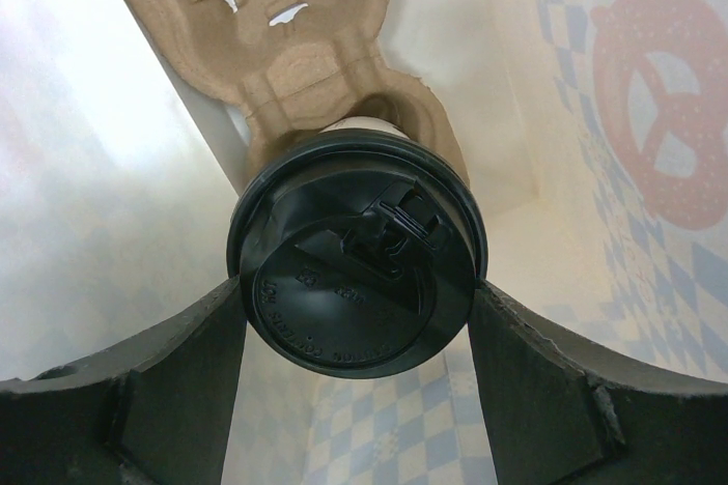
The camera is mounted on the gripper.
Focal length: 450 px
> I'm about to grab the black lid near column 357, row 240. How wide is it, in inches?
about 3.1 inches
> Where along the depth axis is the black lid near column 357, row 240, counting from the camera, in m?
about 0.134 metres
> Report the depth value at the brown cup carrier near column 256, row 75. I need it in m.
about 0.220 metres
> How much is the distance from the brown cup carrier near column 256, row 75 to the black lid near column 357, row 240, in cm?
about 12.9 centimetres
